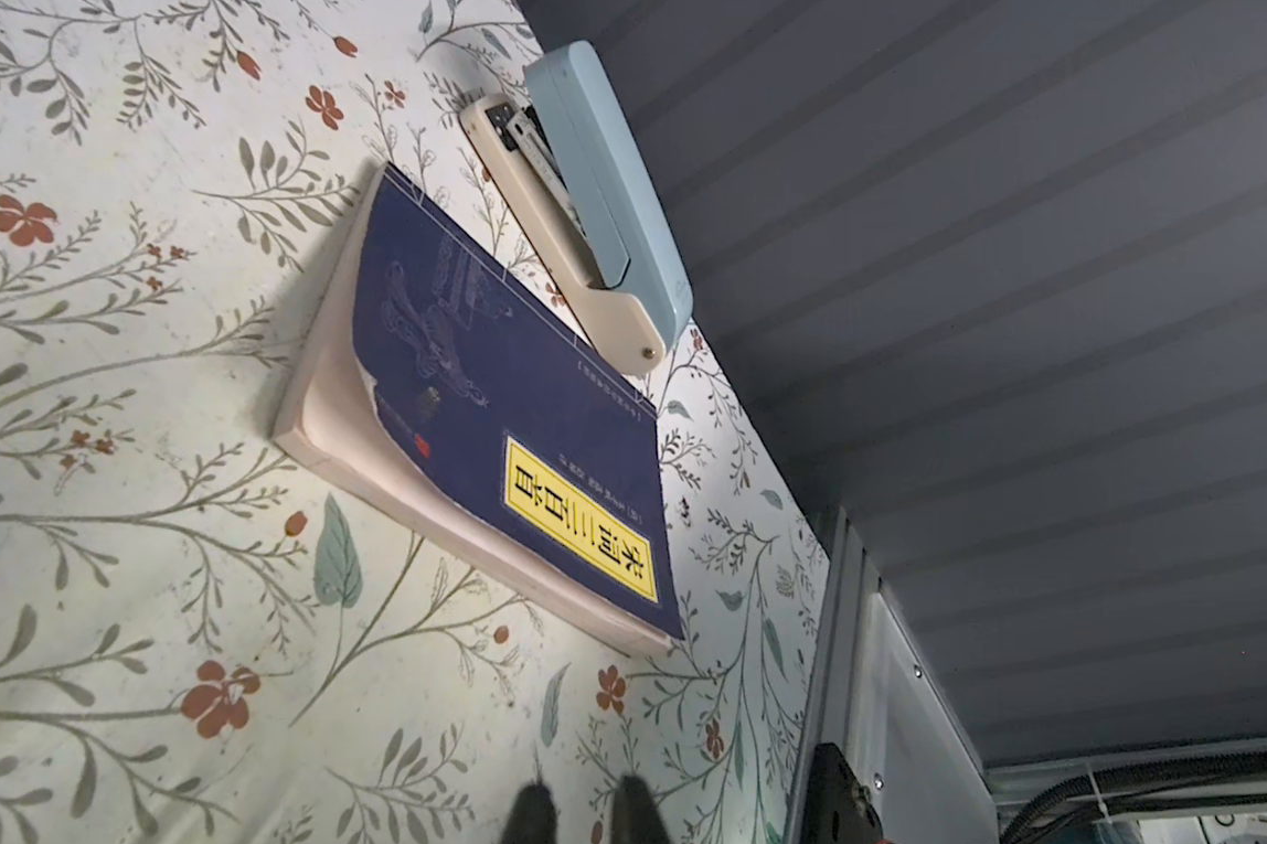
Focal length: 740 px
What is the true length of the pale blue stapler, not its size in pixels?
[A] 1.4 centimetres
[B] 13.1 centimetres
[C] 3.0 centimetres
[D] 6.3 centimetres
B
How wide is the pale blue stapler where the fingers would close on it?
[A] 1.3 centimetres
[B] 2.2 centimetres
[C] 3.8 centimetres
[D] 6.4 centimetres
D
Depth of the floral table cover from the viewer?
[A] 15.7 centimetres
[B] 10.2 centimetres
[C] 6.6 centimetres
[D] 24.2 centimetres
A
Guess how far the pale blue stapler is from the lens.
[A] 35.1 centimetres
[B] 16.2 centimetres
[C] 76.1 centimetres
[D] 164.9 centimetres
A
